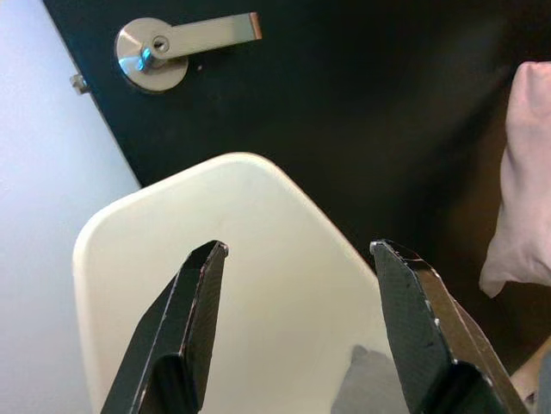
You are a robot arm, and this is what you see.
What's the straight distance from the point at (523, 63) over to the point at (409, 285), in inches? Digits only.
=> 25.8
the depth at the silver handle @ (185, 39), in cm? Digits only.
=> 29.4
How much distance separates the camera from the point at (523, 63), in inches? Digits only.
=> 22.3
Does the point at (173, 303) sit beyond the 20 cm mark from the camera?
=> No.
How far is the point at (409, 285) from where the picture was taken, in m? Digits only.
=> 0.084
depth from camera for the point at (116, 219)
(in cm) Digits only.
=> 30.0
